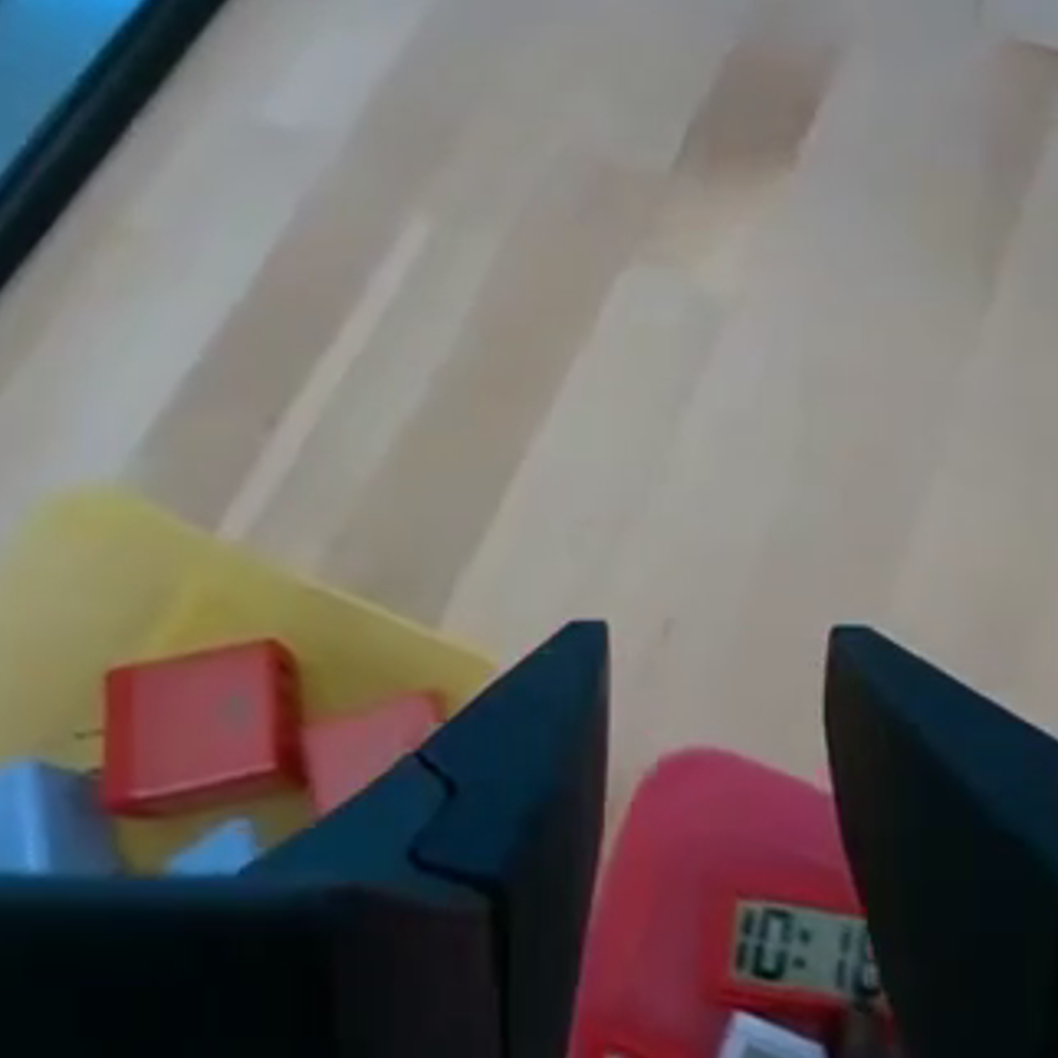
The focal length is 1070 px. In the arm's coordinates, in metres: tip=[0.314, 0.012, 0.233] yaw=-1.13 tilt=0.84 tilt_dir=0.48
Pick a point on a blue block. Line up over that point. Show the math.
Blue block: pixel (31, 829)
Where the gripper would land: (681, 918)
Error right in the image ≈ -0.184 m
Error up in the image ≈ 0.018 m
Image right, in the arm's axes = (cos(yaw), sin(yaw)) = (cos(-1.13), sin(-1.13)) = (0.427, -0.904)
Image up, in the arm's axes = (-sin(yaw), cos(yaw)) = (0.904, 0.427)
Move = error right × image right + error up × image up = -0.184 × (0.427, -0.904) + 0.018 × (0.904, 0.427) = (-0.062, 0.174) m
Goal = tip + move = (0.314, 0.012) + (-0.062, 0.174) = (0.252, 0.186) m
Length of the move = √((-0.062)² + 0.174²) = 0.185 m
Lined up to begin with (within 0.02 m)? 0.185 ≥ 0.02, so no
